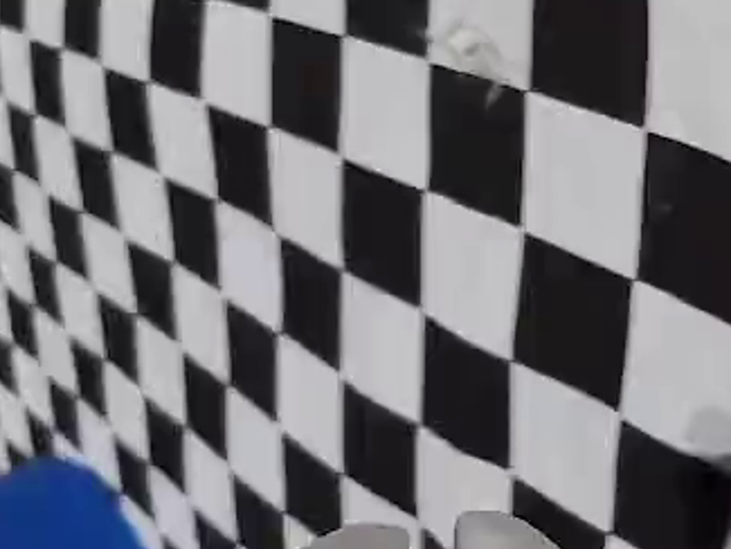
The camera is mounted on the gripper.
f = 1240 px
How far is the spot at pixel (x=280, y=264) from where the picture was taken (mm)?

222mm

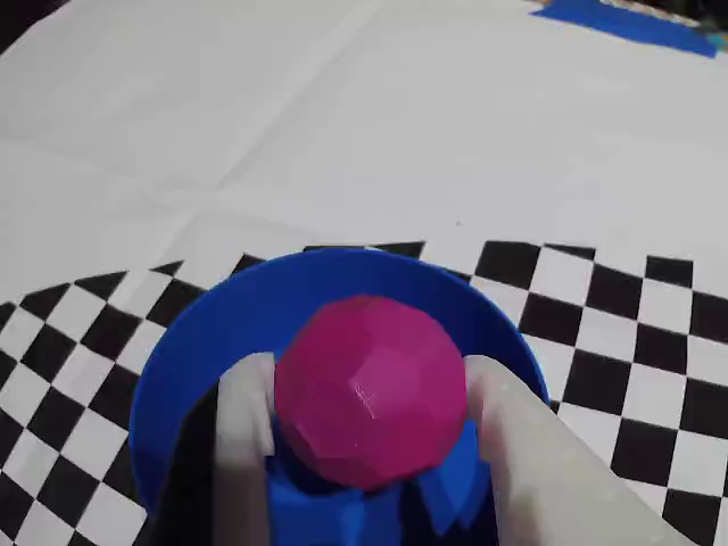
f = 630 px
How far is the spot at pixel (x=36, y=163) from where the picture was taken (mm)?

267mm

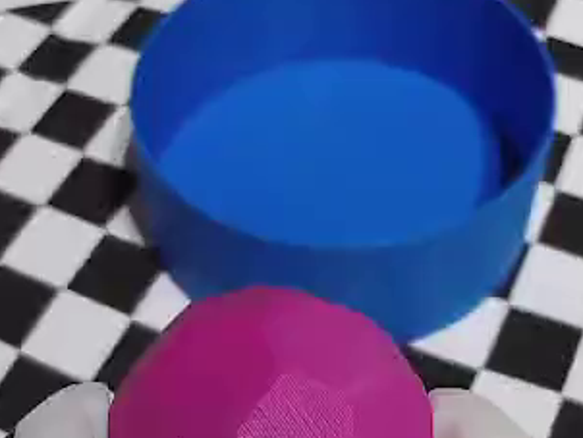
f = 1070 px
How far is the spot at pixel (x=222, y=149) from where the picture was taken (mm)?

284mm

